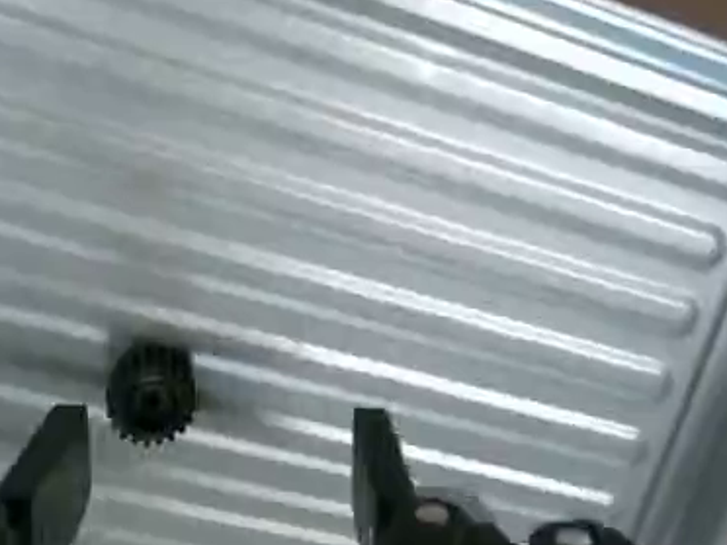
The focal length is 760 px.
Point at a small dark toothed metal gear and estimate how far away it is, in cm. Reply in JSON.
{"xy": [153, 399], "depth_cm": 17.6}
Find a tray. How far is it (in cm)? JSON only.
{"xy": [124, 84], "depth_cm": 17.6}
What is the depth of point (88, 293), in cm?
18.3
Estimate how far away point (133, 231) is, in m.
0.18
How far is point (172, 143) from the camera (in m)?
0.18
